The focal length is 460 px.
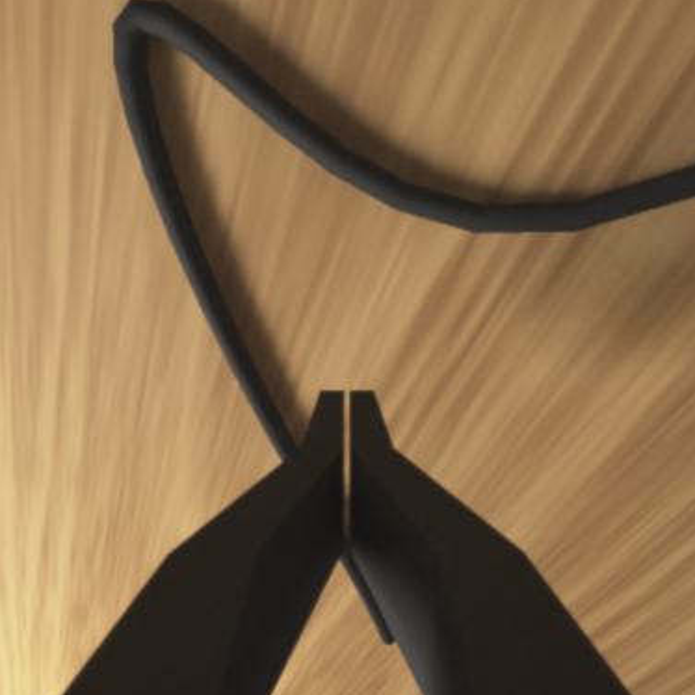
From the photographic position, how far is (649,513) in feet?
0.448

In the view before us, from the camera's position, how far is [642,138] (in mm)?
86

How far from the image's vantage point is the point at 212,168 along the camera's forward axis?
0.330ft

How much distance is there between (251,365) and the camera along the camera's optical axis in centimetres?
12.3

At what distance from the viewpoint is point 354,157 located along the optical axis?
3.58 inches

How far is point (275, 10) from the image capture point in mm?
84

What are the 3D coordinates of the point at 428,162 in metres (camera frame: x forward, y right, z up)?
(0.094, 0.017, 0.039)

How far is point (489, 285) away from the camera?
106 mm

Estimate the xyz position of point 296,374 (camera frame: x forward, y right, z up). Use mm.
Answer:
(127, -14, -7)

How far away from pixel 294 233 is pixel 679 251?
0.277ft

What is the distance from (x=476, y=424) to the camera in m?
0.128

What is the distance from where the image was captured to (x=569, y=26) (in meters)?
0.079

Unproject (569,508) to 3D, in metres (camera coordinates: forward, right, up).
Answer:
(0.140, 0.068, -0.048)
